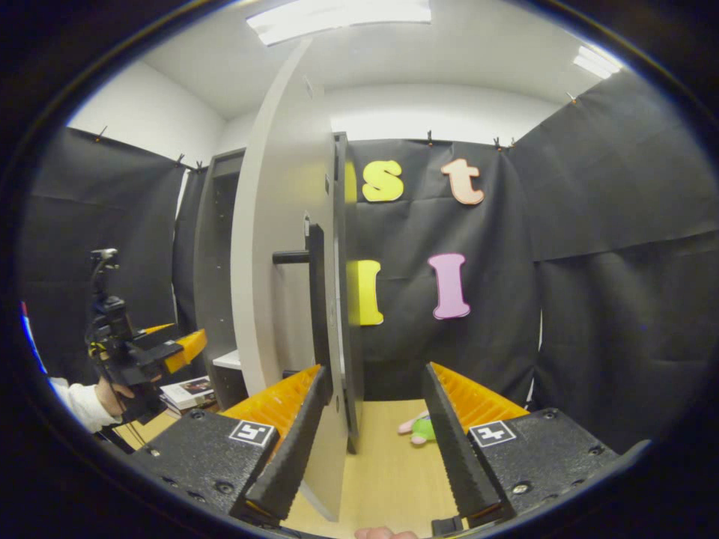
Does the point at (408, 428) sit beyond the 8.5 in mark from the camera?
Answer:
yes
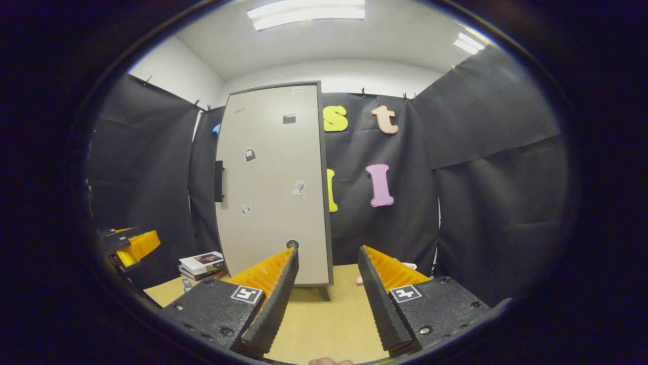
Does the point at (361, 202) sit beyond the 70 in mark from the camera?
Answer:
no
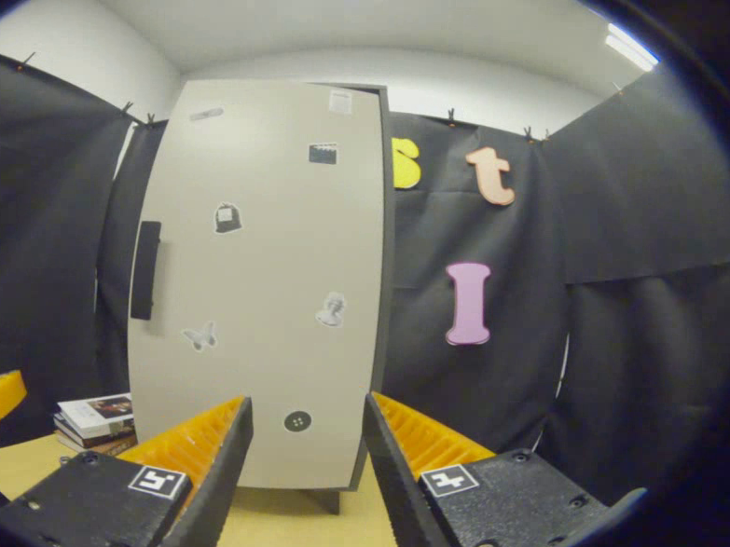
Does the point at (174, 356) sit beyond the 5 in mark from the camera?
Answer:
yes
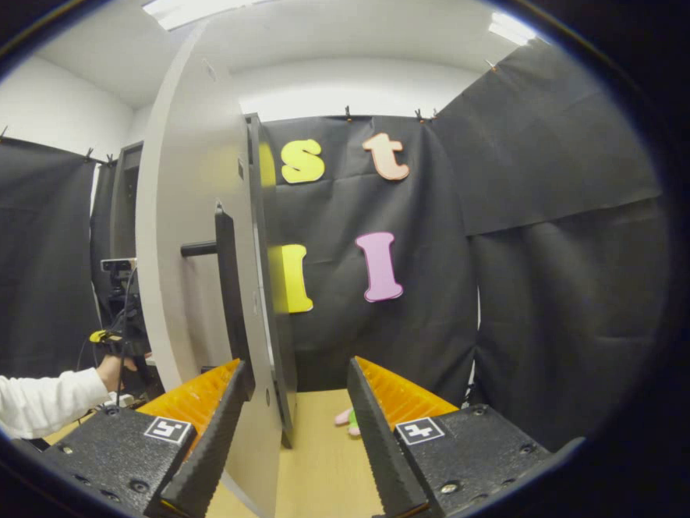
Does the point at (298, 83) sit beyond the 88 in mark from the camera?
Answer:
no
